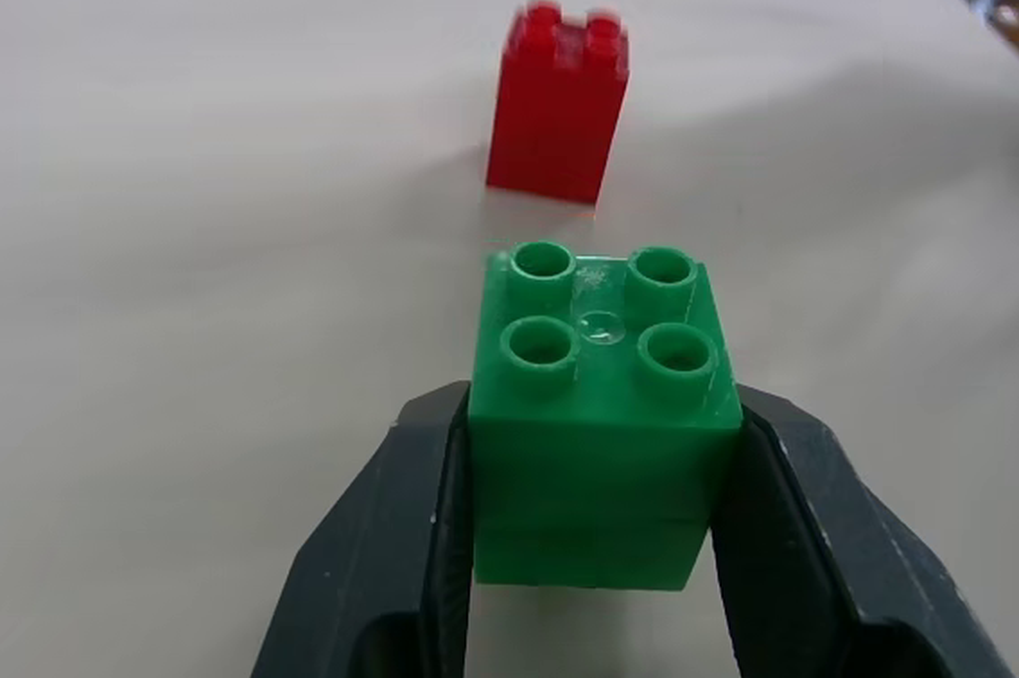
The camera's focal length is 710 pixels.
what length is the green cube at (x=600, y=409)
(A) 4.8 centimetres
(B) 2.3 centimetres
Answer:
(A)
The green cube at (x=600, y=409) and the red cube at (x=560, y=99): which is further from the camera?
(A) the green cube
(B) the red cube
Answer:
(B)
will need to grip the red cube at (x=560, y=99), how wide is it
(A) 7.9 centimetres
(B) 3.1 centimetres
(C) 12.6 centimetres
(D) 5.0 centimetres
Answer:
(B)
